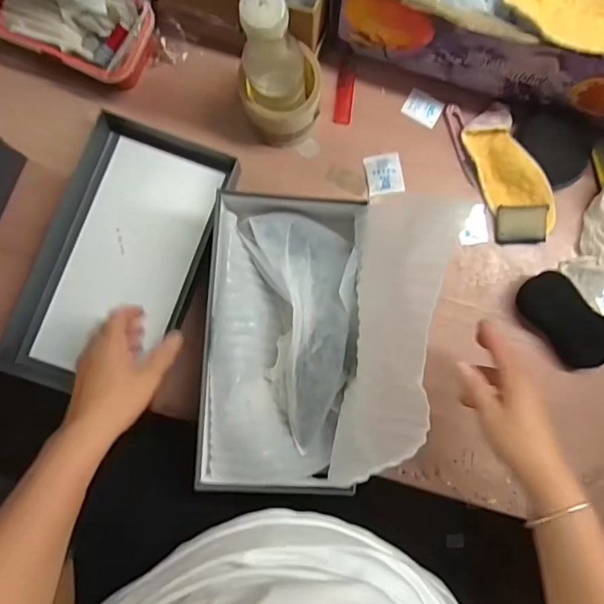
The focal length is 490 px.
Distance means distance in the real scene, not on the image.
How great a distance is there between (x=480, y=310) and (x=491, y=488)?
21.1 centimetres

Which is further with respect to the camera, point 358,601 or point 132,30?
point 132,30

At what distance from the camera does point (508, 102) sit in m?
0.583

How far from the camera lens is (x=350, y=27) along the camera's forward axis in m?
0.539

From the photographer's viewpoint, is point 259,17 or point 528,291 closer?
point 259,17

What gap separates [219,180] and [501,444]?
0.419 m

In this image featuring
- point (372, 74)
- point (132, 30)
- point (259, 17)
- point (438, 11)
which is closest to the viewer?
point (259, 17)

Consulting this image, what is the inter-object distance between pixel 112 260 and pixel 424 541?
3.514 feet

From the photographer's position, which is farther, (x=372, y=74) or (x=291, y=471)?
(x=372, y=74)

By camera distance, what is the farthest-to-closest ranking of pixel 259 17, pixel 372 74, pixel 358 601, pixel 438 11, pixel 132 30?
pixel 372 74
pixel 132 30
pixel 438 11
pixel 259 17
pixel 358 601

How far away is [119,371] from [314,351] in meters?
0.180

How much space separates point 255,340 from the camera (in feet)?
1.697

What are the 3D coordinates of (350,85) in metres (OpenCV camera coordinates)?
(0.060, -0.265, 0.593)

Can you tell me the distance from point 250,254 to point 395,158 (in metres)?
0.218

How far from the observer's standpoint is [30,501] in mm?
372

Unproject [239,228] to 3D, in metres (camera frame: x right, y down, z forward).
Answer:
(-0.065, -0.078, 0.525)

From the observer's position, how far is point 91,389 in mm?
432

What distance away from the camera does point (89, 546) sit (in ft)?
1.689

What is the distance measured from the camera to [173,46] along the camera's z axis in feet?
1.944

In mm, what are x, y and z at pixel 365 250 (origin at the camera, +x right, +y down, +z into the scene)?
(65, -52, 487)

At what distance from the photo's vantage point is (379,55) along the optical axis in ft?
1.852

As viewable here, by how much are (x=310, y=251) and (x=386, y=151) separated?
18.0 centimetres

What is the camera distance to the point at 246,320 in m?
0.514
